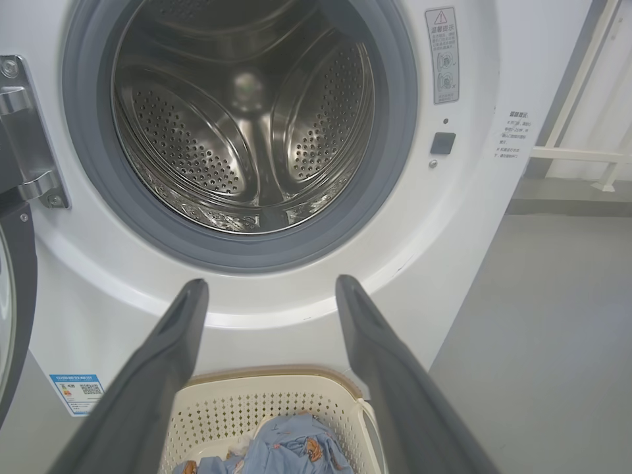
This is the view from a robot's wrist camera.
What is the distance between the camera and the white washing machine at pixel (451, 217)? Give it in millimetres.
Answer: 378
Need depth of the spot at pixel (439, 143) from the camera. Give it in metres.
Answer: 0.346
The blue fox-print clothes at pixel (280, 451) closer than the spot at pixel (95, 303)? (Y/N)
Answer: N
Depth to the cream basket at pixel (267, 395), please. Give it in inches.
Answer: 18.9
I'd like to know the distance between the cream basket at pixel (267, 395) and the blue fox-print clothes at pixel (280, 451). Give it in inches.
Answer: 3.2
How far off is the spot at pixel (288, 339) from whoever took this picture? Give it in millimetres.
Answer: 445
